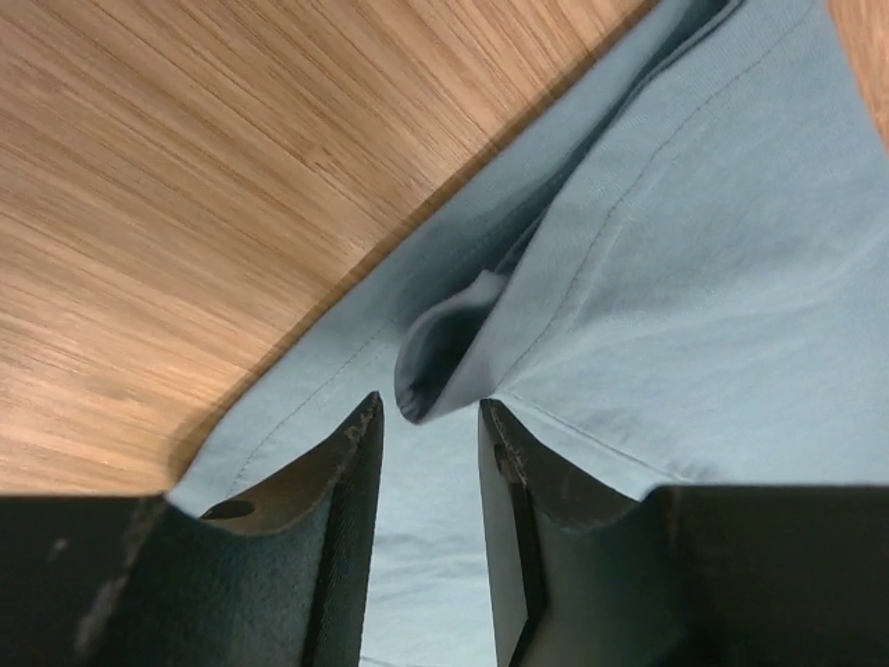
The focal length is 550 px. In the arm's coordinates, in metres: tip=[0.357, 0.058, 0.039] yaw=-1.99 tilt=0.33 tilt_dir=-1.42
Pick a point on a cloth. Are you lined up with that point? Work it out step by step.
Cloth: at (659, 277)
Spot straight below the gripper: (433, 403)
Offset right in the image: about 0.071 m
Offset up in the image: about 0.022 m
Image right, in the arm's axes = (cos(yaw), sin(yaw)) = (cos(-1.99), sin(-1.99)) = (-0.407, -0.913)
Image up, in the arm's axes = (-sin(yaw), cos(yaw)) = (0.913, -0.407)
Move = offset right * image right + offset up * image up = 0.071 * (-0.407, -0.913) + 0.022 * (0.913, -0.407) = (-0.009, -0.074) m
Target = tip + move = (0.357, 0.058) + (-0.009, -0.074) = (0.348, -0.016) m
Length of the move = sqrt((-0.009)^2 + (-0.074)^2) = 0.075 m
Lined up (within 0.02 m)? 0.075 >= 0.02, so no
